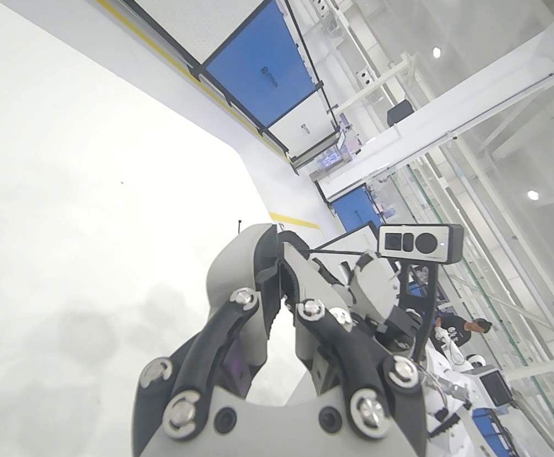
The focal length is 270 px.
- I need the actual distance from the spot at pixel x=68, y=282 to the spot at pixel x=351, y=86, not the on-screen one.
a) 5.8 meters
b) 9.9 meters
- a)
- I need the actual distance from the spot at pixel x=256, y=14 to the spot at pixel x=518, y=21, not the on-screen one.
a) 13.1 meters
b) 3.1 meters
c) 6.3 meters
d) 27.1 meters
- b)
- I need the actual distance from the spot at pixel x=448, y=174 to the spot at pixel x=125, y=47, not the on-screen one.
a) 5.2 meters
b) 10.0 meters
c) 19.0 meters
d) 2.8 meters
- a)
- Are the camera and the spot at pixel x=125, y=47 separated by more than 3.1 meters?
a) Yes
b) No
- b)
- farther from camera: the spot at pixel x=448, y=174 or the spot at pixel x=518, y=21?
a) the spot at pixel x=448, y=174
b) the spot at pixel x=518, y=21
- a)
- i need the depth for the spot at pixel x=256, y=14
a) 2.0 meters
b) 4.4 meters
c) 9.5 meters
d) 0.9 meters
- a)
